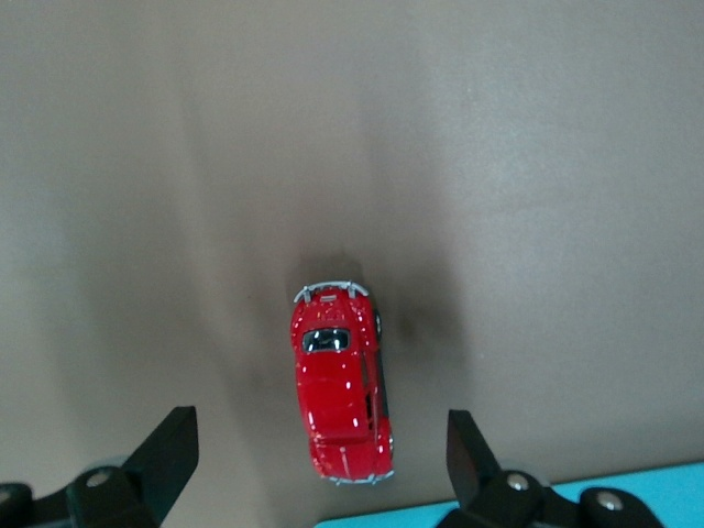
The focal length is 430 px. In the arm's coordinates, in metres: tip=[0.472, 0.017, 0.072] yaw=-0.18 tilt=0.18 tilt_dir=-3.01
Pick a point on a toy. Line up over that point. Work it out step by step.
Toy: at (336, 323)
Going straight down, the gripper lands at: (346, 375)
Error right in the image ~ -0.005 m
Error up in the image ~ 0.023 m
Image right, in the arm's axes = (cos(yaw), sin(yaw)) = (cos(-0.18), sin(-0.18)) = (0.984, -0.179)
Image up, in the arm's axes = (-sin(yaw), cos(yaw)) = (0.179, 0.984)
Move = error right * image right + error up * image up = -0.005 * (0.984, -0.179) + 0.023 * (0.179, 0.984) = (-0.001, 0.024) m
Target = tip + move = (0.472, 0.017) + (-0.001, 0.024) = (0.471, 0.041) m
Length of the move = sqrt((-0.001)**2 + 0.024**2) = 0.024 m
Lined up before moving (within 0.02 m)? 0.024 >= 0.02, so no
